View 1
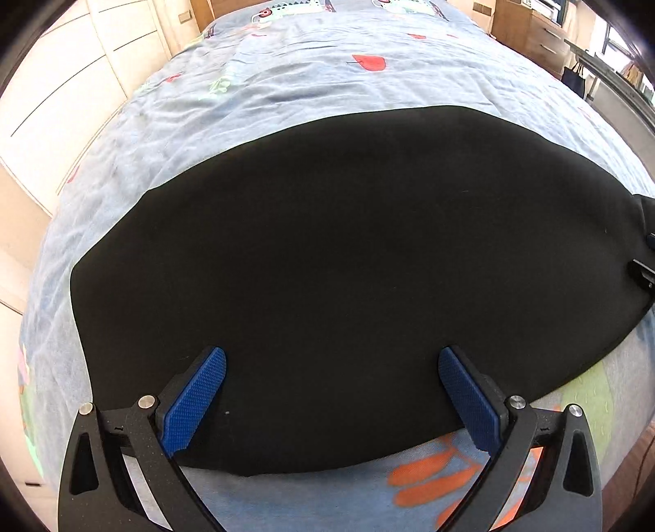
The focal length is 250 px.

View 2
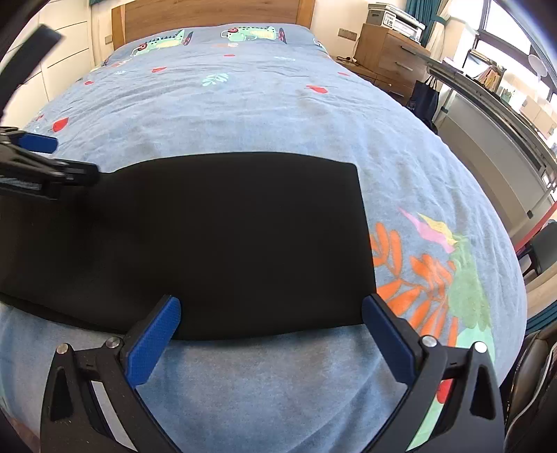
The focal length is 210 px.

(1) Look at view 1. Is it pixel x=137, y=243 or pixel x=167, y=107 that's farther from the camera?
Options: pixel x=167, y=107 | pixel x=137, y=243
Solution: pixel x=167, y=107
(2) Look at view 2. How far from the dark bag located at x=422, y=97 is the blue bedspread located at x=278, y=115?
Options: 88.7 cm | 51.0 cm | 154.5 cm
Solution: 154.5 cm
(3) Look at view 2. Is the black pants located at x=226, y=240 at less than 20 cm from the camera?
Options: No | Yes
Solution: Yes
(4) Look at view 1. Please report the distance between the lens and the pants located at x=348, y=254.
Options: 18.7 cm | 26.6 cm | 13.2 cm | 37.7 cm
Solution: 13.2 cm
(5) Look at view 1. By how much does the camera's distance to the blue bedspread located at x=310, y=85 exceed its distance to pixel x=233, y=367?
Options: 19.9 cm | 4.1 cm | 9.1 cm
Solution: 9.1 cm
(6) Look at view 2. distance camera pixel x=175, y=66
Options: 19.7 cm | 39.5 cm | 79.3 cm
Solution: 39.5 cm
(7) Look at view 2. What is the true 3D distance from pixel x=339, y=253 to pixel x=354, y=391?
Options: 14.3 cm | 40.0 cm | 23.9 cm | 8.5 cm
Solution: 8.5 cm
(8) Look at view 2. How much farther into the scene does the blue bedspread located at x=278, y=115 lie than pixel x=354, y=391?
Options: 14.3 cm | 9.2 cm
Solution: 14.3 cm
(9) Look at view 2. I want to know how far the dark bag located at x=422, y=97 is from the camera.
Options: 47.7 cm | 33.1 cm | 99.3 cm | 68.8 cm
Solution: 99.3 cm
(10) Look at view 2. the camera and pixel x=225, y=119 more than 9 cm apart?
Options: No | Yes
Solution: Yes
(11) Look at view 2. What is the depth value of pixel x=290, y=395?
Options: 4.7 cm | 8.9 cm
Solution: 8.9 cm
